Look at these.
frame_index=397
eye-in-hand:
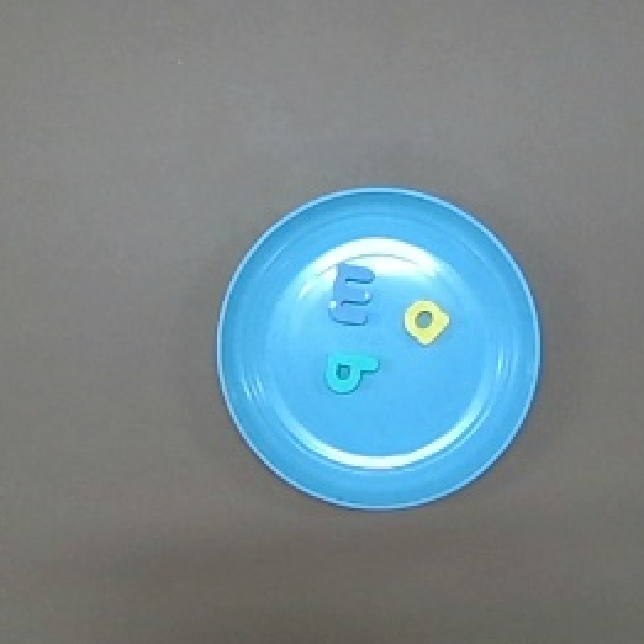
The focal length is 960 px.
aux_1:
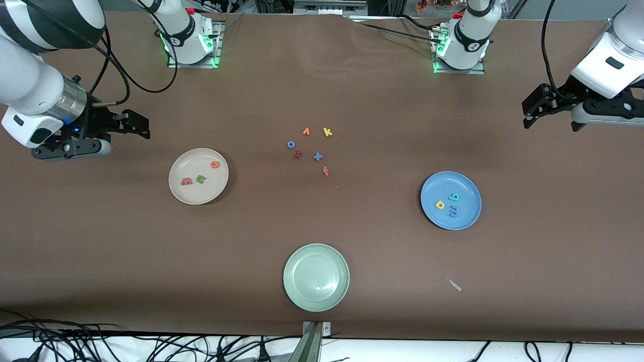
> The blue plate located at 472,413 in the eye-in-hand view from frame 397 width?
The blue plate located at 472,413 in the eye-in-hand view from frame 397 measures 19.8 cm across.
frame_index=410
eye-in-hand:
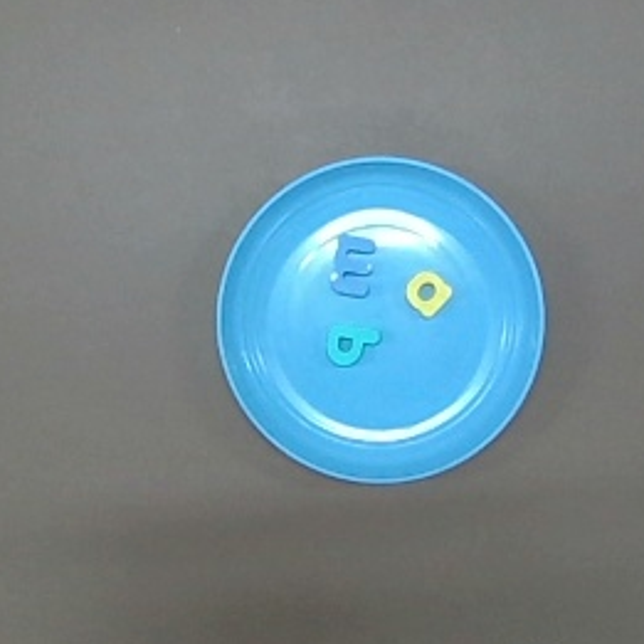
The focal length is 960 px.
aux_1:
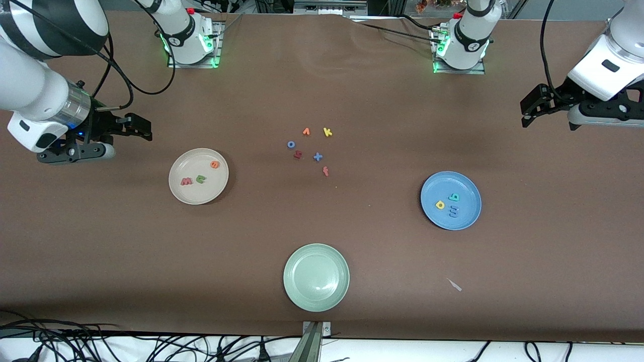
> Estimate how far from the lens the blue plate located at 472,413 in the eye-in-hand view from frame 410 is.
In camera coordinates, the blue plate located at 472,413 in the eye-in-hand view from frame 410 has a depth of 58.8 cm.
